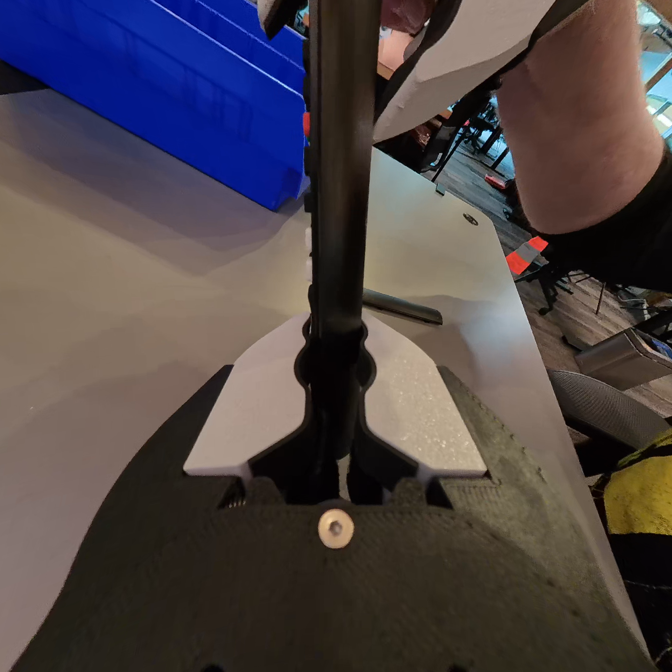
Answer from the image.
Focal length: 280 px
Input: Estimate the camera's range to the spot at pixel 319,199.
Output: 8.2 centimeters
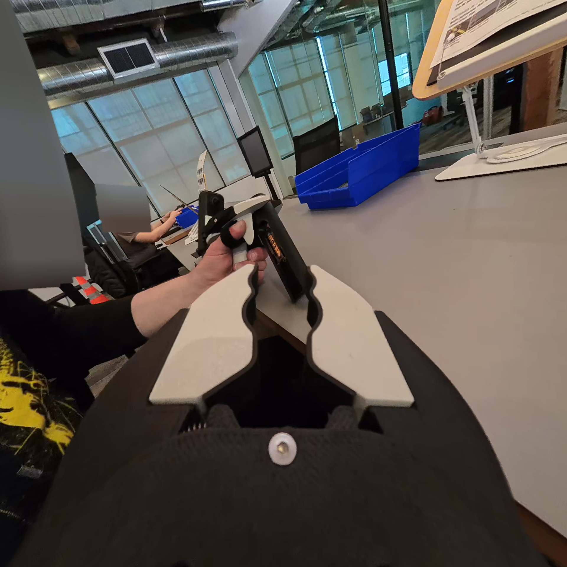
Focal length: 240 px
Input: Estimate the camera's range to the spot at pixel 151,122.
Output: 437.7 centimeters
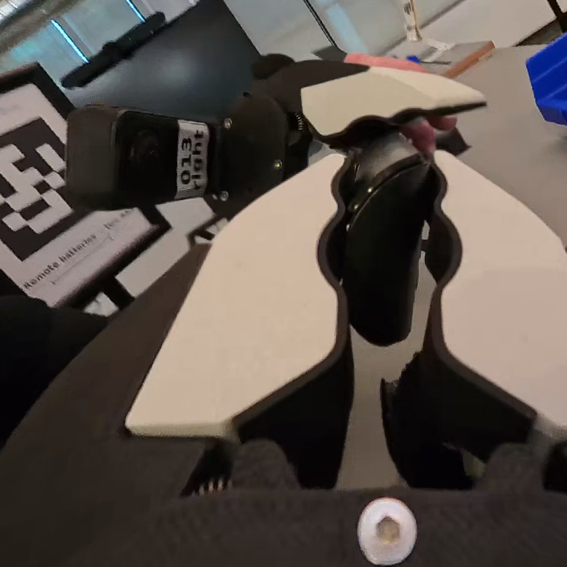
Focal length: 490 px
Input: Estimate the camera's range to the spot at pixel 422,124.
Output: 23.5 centimeters
